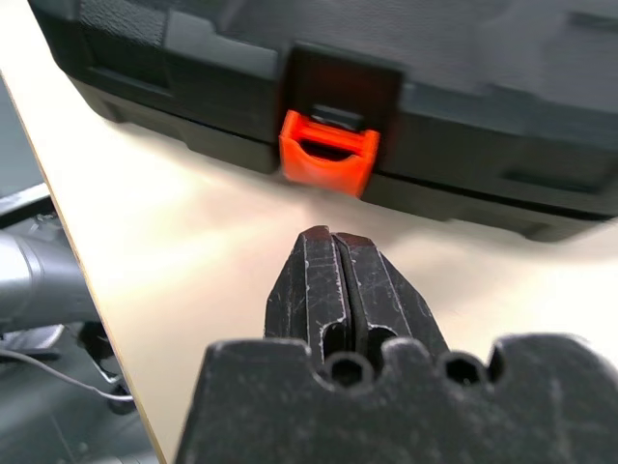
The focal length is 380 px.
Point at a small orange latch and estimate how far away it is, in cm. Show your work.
Position in the image: (323, 155)
Opposite edges: (280, 142), (371, 165)
Apparent size = √((371 − 280)² + (165 − 142)²) = 94 px
Actual size ≈ 3.0 cm
Depth = focal length × actual size ÷ apparent size = 380 × 3.0 ÷ 94 = 12.1 cm
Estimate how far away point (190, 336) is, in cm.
13.2
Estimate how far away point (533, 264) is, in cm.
14.5
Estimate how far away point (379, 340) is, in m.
0.06
